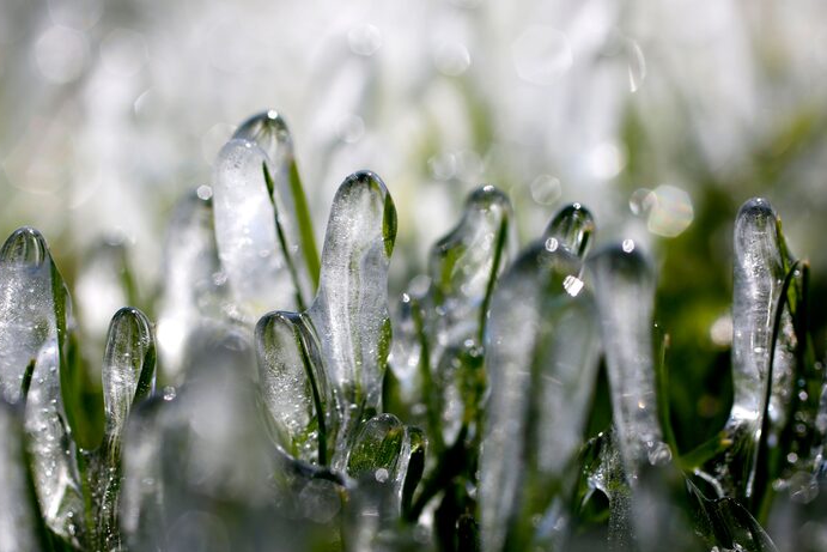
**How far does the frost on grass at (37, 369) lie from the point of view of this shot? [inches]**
Estimated at 7.5 in.

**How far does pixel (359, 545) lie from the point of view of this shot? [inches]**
Estimated at 6.7 in.

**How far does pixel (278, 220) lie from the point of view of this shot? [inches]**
Estimated at 7.9 in.

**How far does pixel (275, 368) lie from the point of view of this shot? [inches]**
Estimated at 7.2 in.

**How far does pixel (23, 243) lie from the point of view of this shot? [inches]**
Estimated at 7.5 in.

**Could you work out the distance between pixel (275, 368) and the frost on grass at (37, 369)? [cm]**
Straight line: 2.9 cm.

